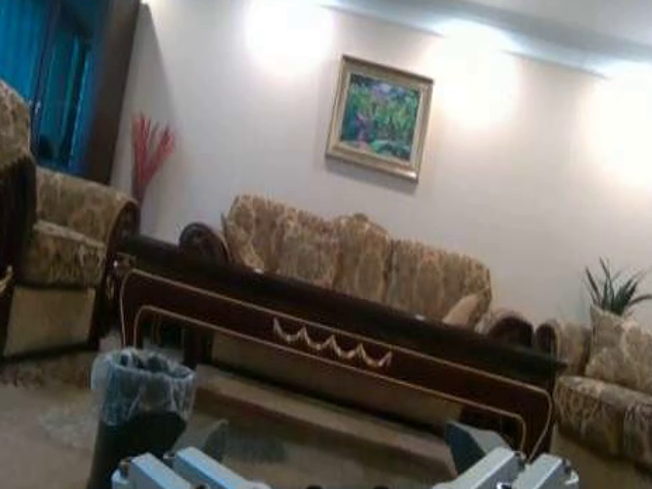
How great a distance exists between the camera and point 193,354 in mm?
2369

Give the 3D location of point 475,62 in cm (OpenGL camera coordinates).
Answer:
(122.6, 111.2, -384.0)

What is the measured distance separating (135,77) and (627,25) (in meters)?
3.938

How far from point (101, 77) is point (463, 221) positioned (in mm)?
3000

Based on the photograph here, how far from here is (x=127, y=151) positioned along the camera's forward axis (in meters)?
3.868

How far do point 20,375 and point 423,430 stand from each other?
211.9 cm

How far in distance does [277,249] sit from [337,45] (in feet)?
4.709

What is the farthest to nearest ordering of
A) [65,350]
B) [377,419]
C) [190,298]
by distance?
[377,419] → [65,350] → [190,298]

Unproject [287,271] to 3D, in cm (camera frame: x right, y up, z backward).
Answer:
(-27.3, -14.9, -321.6)

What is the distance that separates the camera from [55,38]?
3.616 metres

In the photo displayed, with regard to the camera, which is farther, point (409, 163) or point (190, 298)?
point (409, 163)

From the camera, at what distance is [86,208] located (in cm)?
234.0

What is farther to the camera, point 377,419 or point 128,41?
point 128,41

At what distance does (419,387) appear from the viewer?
5.405 ft

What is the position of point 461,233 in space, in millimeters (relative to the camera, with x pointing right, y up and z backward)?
(1097, 59, -3727)

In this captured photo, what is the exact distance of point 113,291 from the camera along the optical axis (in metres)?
2.447

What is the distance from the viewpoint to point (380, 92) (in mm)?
3829

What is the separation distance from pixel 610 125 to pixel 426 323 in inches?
118.63

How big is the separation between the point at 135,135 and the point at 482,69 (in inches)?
112.39

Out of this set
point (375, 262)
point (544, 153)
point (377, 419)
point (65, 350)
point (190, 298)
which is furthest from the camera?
point (544, 153)

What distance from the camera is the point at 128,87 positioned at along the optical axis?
3.920 meters

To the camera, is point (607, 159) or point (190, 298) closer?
point (190, 298)

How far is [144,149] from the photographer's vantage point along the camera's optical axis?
3703 mm
